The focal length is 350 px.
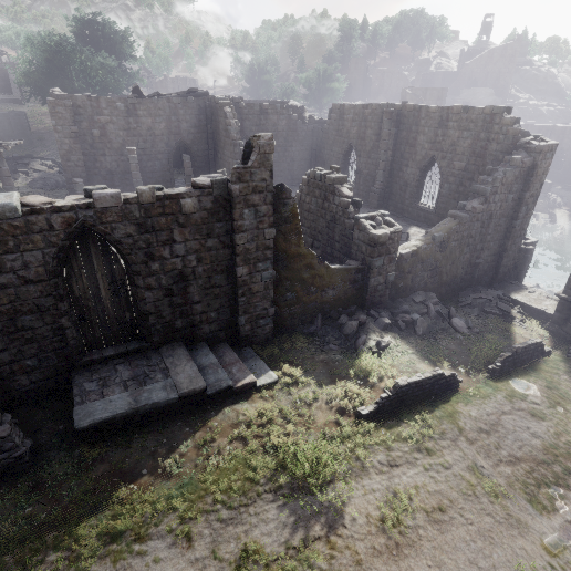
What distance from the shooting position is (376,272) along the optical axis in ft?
46.5

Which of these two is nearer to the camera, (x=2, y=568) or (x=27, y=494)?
(x=2, y=568)

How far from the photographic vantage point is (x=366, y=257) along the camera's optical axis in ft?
46.0

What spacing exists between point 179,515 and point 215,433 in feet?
7.51

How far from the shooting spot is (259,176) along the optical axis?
10316mm

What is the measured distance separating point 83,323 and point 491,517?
11319mm

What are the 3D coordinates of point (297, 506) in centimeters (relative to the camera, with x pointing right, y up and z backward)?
(26, -467, -736)

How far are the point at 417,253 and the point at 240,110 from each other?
802 inches

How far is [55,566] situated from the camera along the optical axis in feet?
20.9

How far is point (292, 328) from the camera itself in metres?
13.7

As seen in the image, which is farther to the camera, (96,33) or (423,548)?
(96,33)

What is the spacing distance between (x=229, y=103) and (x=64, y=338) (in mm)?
20604

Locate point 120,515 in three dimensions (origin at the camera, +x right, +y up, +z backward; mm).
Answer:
(-3344, -4670, -7234)

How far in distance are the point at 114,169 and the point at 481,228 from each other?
2434cm

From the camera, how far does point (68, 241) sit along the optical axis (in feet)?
29.4

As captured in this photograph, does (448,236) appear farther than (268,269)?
Yes

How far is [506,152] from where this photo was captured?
1793 centimetres

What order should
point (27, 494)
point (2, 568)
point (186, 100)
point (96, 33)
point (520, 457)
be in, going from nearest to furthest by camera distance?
point (2, 568) < point (27, 494) < point (520, 457) < point (186, 100) < point (96, 33)

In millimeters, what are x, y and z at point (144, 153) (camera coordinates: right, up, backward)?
(-10268, 9658, -26711)

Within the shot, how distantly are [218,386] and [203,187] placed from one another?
560cm

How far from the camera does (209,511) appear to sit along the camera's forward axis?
721cm

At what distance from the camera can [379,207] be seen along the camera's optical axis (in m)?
26.1

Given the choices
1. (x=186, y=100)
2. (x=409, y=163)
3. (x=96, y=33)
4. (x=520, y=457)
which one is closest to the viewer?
(x=520, y=457)
